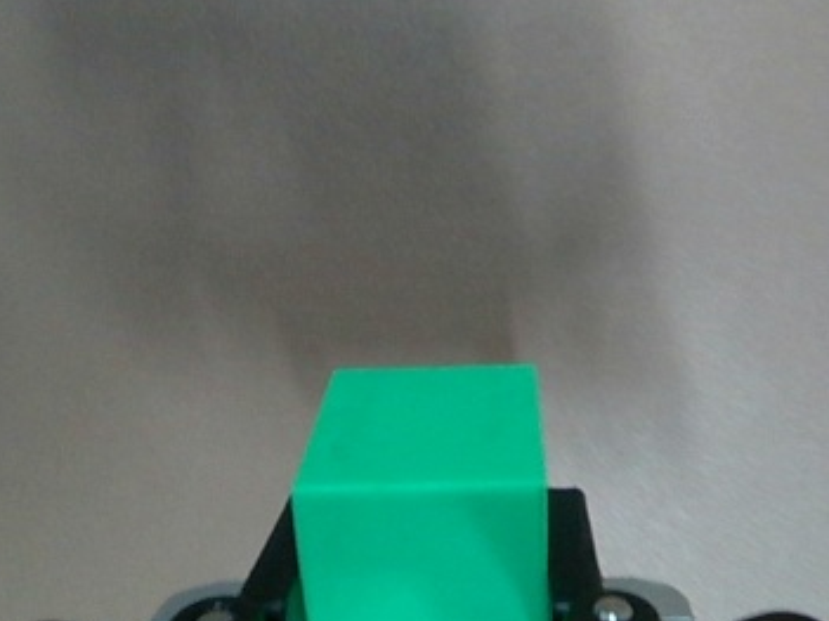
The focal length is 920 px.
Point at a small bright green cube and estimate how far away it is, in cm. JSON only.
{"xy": [421, 497], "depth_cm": 12.0}
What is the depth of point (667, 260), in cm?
21.0
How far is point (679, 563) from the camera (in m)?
0.21
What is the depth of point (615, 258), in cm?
21.0
